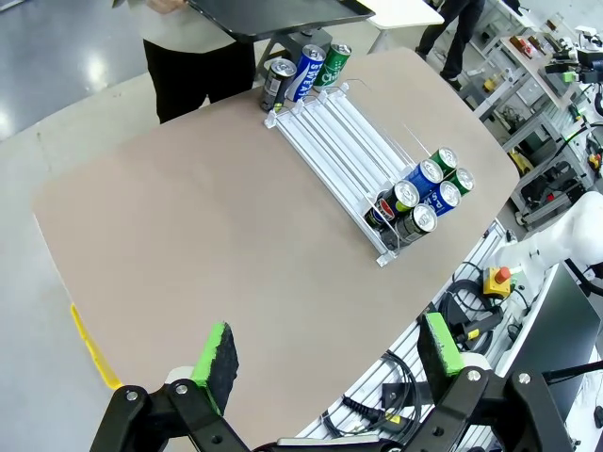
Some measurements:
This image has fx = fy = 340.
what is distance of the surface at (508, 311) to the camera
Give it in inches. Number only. 35.2
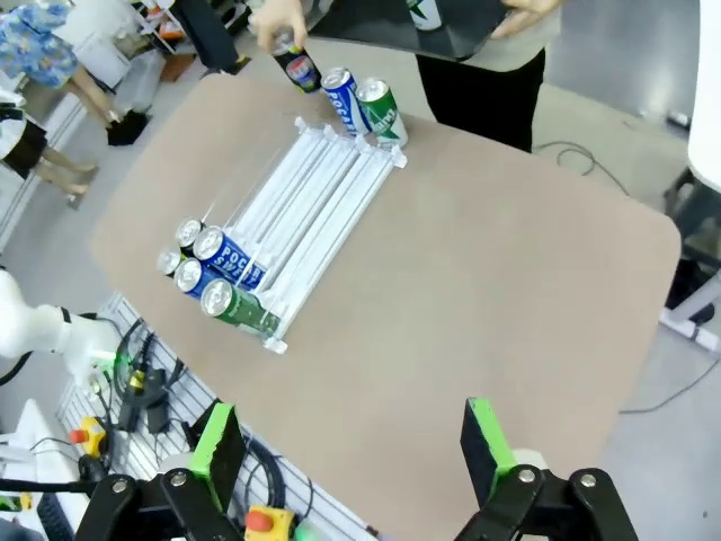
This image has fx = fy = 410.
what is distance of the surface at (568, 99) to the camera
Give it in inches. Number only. 63.3
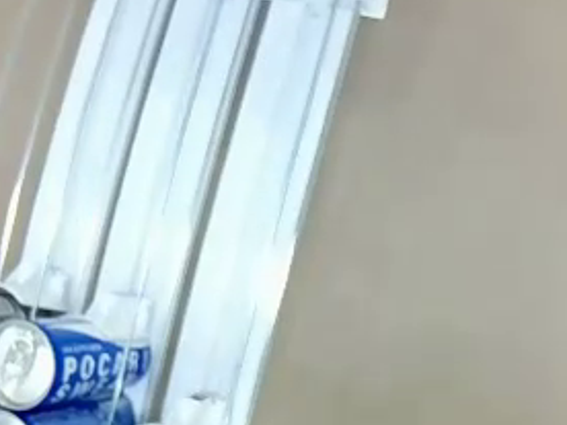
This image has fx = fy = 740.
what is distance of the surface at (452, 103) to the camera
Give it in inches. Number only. 19.7
